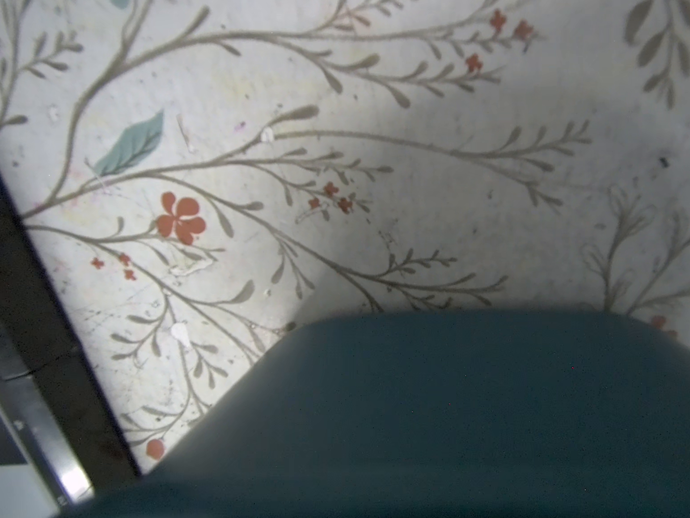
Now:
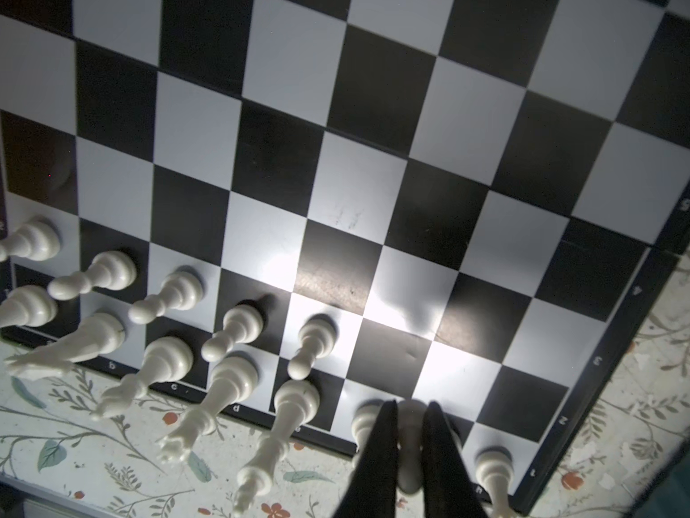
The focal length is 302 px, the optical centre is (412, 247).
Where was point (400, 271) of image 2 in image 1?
out of view
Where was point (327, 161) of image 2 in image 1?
out of view
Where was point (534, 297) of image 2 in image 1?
out of view
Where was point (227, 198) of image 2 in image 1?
out of view
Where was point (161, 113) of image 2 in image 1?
out of view
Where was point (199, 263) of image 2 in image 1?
out of view
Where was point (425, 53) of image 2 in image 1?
out of view
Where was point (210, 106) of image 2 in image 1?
out of view
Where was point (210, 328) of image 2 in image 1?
out of view
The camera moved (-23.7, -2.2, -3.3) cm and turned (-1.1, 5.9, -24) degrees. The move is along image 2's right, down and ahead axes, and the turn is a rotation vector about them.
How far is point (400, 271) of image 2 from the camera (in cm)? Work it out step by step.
Same point in image 1: out of view, so can't triangulate
Estimated depth: about 12.2 cm
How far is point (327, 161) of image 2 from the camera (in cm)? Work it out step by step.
Same point in image 1: out of view, so can't triangulate
Estimated depth: about 11.3 cm
